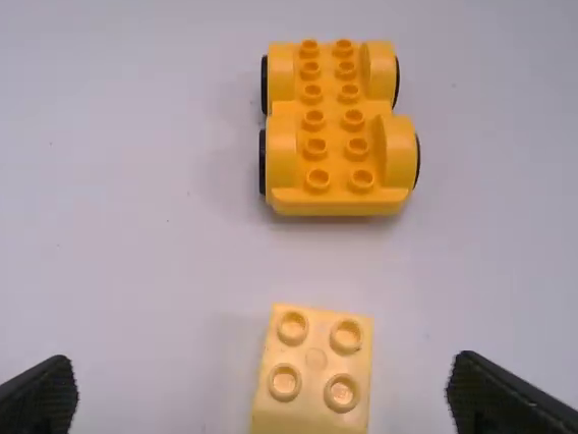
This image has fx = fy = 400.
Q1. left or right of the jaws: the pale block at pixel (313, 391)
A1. Right.

